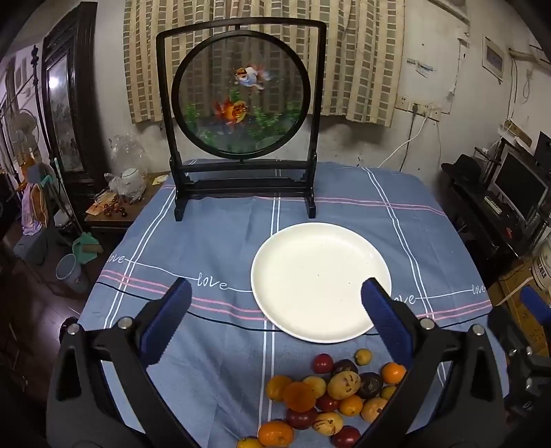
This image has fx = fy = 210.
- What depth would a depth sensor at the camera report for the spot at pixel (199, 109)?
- 40.1 cm
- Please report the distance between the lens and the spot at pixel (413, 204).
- 53.5 cm
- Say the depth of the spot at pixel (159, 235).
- 44.7 cm
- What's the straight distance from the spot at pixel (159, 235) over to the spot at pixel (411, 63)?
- 136.0 cm
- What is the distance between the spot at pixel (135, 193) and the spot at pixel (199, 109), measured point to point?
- 86.8 cm
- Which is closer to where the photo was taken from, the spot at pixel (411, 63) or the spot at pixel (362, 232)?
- The spot at pixel (362, 232)
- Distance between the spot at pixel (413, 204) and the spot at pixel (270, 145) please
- 44.6 cm
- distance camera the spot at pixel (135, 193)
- 100.0 cm
